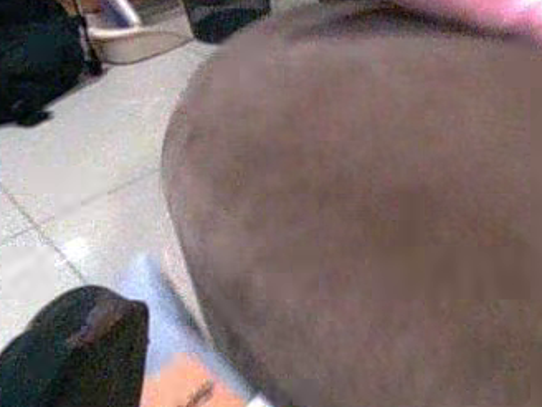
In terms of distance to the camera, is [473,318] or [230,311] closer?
[473,318]

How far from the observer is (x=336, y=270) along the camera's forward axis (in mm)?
335

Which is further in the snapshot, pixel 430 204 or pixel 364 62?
pixel 364 62

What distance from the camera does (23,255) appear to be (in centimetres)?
107.2

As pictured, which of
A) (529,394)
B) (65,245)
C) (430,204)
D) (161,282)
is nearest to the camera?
(529,394)

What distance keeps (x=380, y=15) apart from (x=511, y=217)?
0.874 feet

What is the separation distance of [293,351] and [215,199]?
0.410 ft

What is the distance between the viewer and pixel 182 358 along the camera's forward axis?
36.4cm

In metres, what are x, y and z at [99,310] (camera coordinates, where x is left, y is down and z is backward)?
(0.022, 0.014, -0.087)

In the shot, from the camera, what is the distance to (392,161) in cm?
37.4

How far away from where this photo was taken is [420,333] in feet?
0.959

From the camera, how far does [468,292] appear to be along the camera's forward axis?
297 millimetres

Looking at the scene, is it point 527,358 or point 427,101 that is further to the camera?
point 427,101

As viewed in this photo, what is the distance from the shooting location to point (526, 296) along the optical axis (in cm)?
28.5

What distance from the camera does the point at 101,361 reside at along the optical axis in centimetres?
8.1

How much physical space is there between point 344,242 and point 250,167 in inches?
4.00

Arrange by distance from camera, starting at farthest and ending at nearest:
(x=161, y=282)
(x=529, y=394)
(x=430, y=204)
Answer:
(x=161, y=282) → (x=430, y=204) → (x=529, y=394)

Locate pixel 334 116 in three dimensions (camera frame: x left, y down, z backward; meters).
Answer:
(-0.041, -0.054, -0.425)

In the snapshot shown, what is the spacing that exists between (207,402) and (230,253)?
8.8cm

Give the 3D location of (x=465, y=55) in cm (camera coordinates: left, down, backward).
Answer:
(-12.9, -9.8, -44.6)

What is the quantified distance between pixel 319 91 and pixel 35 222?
81.9cm

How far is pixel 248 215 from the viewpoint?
15.46 inches

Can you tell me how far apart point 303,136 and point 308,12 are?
224 millimetres
